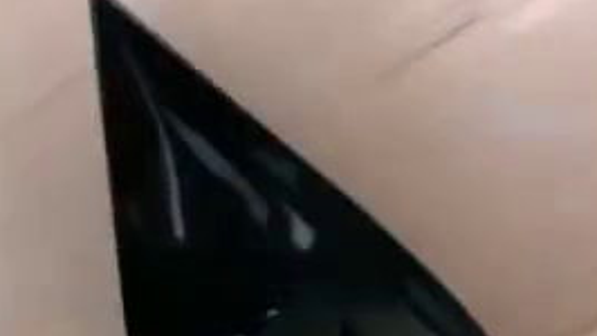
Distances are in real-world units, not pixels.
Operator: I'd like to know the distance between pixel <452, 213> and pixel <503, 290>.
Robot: 1.5 centimeters.
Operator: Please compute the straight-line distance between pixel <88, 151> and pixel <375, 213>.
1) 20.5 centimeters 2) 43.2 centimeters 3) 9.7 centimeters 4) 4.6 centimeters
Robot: 4
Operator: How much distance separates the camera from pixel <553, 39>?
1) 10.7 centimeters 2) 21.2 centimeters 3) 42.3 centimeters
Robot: 1
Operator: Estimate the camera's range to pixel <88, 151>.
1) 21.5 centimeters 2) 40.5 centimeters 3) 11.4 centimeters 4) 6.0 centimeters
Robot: 3
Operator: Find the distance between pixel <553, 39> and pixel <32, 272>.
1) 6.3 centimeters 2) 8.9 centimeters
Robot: 2
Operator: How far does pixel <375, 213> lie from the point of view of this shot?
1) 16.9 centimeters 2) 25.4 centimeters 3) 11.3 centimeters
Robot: 3
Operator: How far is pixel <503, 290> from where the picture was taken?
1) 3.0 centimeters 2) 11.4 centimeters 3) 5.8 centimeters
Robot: 2
